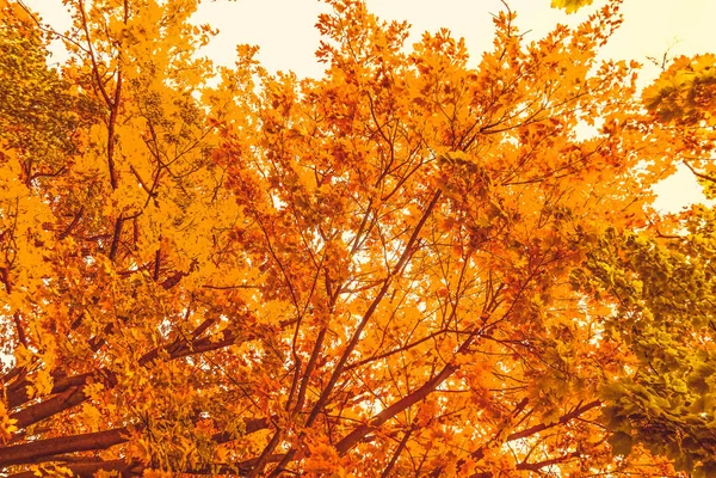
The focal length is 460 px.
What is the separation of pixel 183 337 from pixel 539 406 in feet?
9.11

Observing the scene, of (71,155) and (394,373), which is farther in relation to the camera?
(71,155)

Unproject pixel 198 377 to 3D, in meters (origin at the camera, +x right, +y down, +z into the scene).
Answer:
(-1.31, 1.14, 3.82)

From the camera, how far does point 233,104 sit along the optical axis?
554 cm

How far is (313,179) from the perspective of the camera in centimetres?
502

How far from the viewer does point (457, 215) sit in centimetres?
324

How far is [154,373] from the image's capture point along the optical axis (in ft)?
10.7

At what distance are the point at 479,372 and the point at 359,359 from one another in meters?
1.47

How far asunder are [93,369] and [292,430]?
1.57 m

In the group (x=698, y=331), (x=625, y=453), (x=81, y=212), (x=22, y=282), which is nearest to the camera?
(x=625, y=453)

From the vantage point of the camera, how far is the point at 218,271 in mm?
4902

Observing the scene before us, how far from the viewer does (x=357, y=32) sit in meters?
3.62

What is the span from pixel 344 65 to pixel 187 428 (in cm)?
287

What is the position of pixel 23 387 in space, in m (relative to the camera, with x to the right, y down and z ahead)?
(-3.25, 1.44, 4.50)

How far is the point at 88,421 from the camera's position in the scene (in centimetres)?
504

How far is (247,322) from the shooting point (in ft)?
11.5

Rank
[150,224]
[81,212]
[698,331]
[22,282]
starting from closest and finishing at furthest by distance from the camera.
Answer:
[698,331], [22,282], [150,224], [81,212]

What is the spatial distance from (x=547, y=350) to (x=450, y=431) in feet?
4.39

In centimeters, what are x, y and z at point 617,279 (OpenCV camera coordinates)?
(180, 28, 321)

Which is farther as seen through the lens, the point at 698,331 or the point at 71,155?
the point at 71,155

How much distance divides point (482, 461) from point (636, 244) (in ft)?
6.64

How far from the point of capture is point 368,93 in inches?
139
